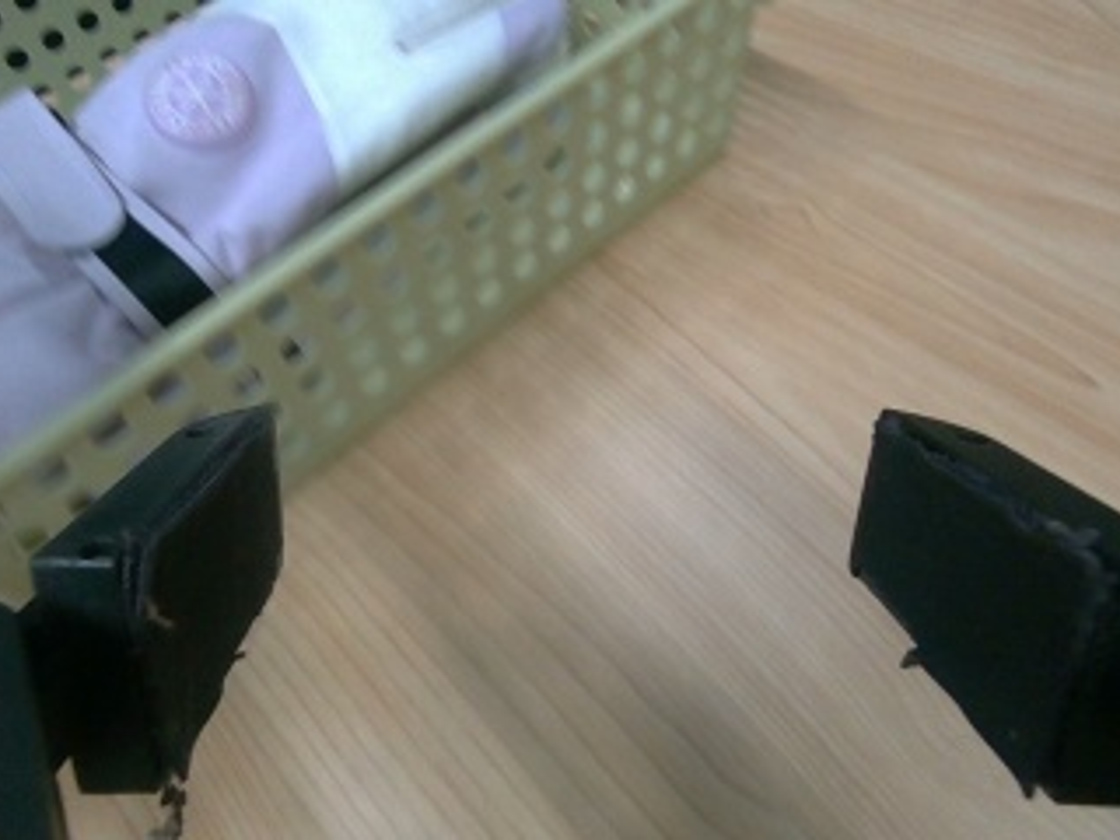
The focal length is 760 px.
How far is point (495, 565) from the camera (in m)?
0.211
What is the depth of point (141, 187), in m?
0.212
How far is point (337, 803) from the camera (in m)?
0.184
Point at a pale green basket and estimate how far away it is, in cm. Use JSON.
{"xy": [414, 271], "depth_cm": 19.8}
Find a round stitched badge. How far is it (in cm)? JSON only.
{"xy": [201, 96], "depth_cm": 22.0}
